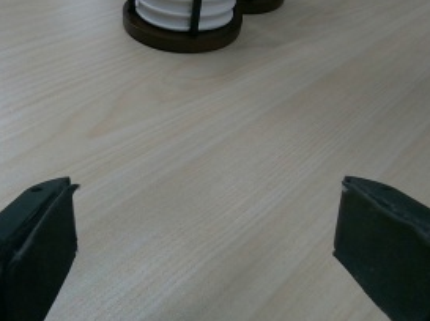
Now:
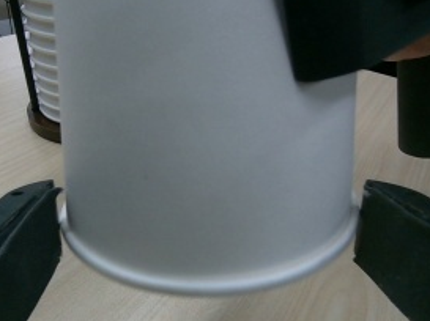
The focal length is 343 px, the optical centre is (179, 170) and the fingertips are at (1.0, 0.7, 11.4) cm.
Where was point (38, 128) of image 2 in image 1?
[133, 29]
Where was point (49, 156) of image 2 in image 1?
[145, 60]
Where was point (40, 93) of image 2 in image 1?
out of view
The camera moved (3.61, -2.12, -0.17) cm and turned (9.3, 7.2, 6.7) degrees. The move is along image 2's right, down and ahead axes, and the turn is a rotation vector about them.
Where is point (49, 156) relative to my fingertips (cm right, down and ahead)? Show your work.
In image 1: (145, 60)
Lens distortion: small
Without the rotation = (145, 60) rotated by (-9.3, -7.2, -6.7) degrees = (93, 124)
Parallax in x = 93 - 49 = 44 px
Pixels from centre = 93 - 179 = -86 px
Depth = (focal length * move right - pixels from centre * move ahead) / parallax = (343 * 3.61 - (-86) * (-0.17)) / 44 = (1238.23 - 14.62) / 44 = 1223.61 / 44 = 27.8 cm
Right of the camera = (x - centre x) * depth / focal length = (49 - 179) * 27.8 / 343 = -10.5 cm
Down from the camera = (y - centre y) * depth / focal length = (156 - 170) * 27.8 / 343 = -1.1 cm
From the fingertips = (right, down, depth) - fingertips = (-10.5, -1.1, 27.8) - (1.0, 0.7, 11.4) = (-11.5, -1.8, 16.4) cm
Between the fingers? no
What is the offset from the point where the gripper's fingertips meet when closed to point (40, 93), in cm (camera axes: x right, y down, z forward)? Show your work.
In image 1: out of view, so can't triangulate
Depth: about 28.2 cm
Right of the camera = (x - centre x) * depth / focal length = (40 - 179) * 28.2 / 343 = -11.4 cm
Down from the camera = (y - centre y) * depth / focal length = (93 - 170) * 28.2 / 343 = -6.3 cm
From the fingertips = (right, down, depth) - fingertips = (-11.4, -6.3, 28.2) - (1.0, 0.7, 11.4) = (-12.4, -7.0, 16.8) cm
Between the fingers? no
